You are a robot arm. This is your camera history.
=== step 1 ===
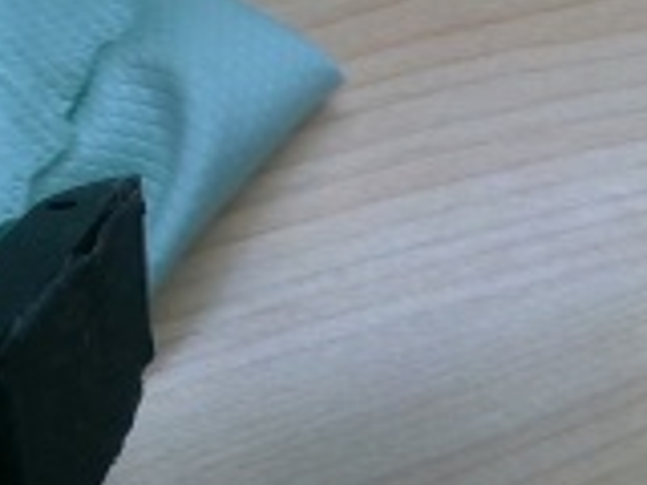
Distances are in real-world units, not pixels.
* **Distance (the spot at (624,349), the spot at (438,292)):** 3.4 centimeters.
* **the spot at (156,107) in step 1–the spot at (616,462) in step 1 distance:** 9.7 centimeters.
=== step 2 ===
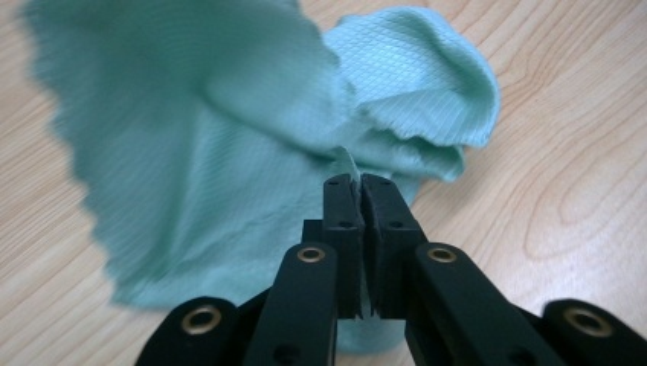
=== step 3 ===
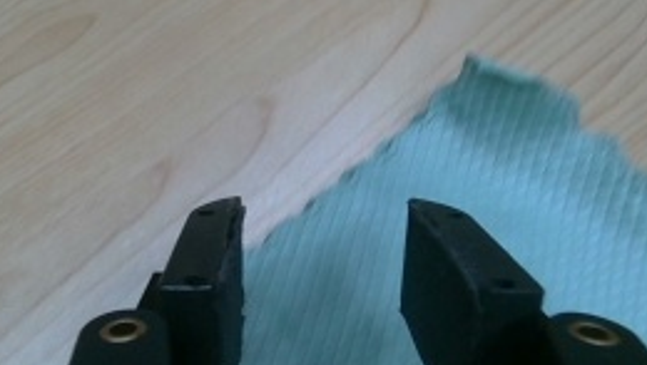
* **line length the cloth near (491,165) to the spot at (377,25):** 5.5 centimeters.
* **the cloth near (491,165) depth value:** 14.6 centimeters.
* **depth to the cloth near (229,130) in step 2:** 14.1 centimeters.
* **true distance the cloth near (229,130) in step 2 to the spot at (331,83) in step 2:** 4.8 centimeters.
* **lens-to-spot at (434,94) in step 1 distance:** 18.2 centimeters.
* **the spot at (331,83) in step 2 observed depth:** 13.8 centimeters.
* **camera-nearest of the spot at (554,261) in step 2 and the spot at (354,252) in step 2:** The spot at (354,252) in step 2.
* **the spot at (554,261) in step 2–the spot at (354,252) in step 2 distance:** 9.6 centimeters.
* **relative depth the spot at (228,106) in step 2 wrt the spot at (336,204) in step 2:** 4.5 centimeters.
